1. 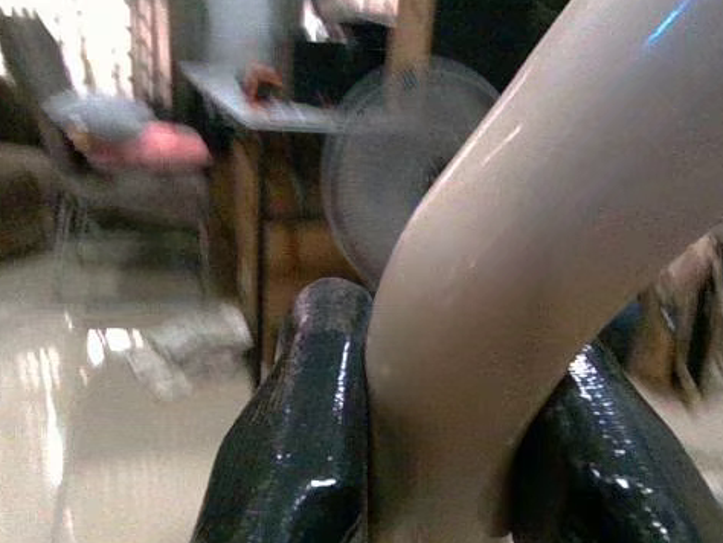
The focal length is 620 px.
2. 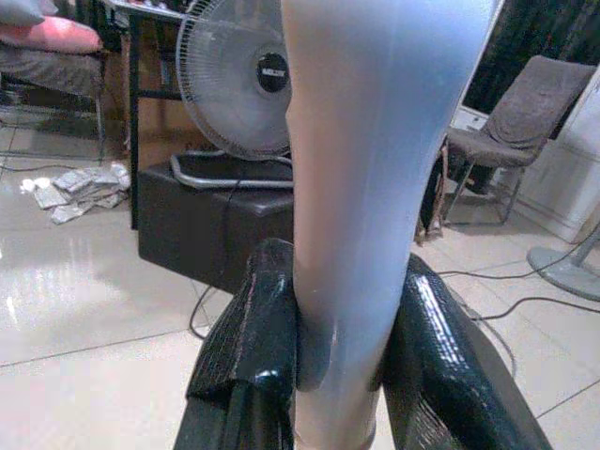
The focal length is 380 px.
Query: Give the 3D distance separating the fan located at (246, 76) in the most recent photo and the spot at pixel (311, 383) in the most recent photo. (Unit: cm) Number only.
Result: 92.0
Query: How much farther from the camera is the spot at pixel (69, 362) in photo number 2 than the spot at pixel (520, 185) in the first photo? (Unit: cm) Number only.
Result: 75.7
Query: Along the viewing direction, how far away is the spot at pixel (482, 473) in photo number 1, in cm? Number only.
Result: 6.9
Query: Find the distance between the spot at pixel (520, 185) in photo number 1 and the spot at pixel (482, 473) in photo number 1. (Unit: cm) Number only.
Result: 3.3
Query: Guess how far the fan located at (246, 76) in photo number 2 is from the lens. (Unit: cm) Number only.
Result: 90.1
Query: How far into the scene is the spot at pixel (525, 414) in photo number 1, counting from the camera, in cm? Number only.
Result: 6.5
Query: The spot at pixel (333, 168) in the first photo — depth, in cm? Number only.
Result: 101.7
